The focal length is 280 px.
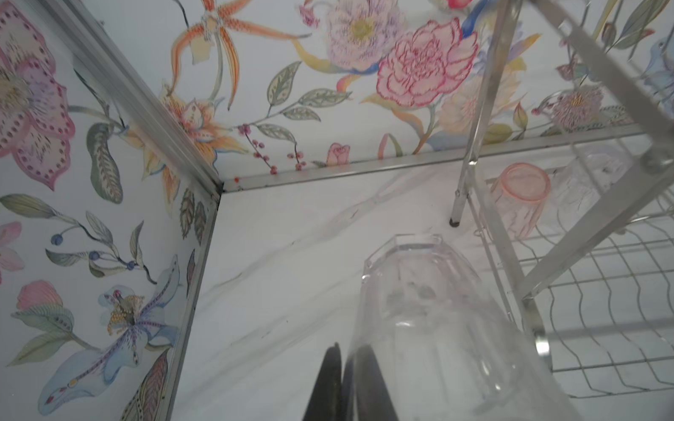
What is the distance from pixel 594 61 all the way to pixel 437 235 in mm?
331

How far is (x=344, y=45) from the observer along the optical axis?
1.363 feet

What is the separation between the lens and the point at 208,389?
0.41m

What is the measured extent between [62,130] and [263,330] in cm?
35.0

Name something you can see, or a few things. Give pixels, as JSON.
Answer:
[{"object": "tilted tumbler", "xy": [427, 321]}]

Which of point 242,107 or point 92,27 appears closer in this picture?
point 92,27

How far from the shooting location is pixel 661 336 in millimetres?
342

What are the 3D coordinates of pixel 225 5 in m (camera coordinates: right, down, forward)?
(-0.143, -0.248, 0.369)

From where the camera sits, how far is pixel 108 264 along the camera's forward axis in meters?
0.40

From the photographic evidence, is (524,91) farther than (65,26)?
Yes

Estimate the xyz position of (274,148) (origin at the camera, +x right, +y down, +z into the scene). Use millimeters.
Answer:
(-121, -115, 567)

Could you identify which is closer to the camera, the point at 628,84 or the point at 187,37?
the point at 628,84

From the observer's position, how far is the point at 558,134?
0.55m

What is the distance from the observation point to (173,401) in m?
0.42

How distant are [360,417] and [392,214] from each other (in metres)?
0.44

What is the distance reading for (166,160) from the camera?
52.6 centimetres

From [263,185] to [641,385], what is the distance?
2.076ft

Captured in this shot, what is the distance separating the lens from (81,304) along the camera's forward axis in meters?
0.37
